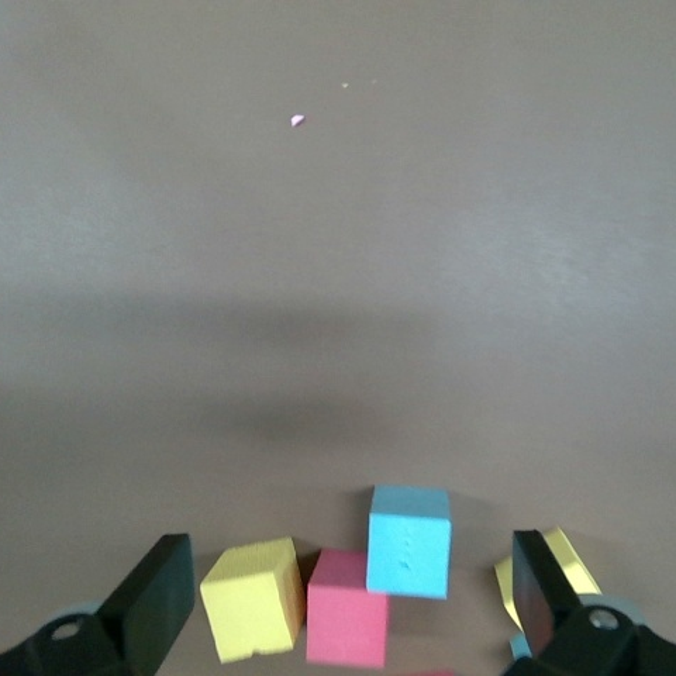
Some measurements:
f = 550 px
Setting something down next to the yellow block near 252,595 but not between the yellow block near 252,595 and the blue block near 409,548, which side of the yellow block near 252,595 should it go, left or right?
Answer: left
To slide the yellow block near 252,595 away from the blue block near 409,548, which way do I push it, left or right, from the camera's view?
Answer: left
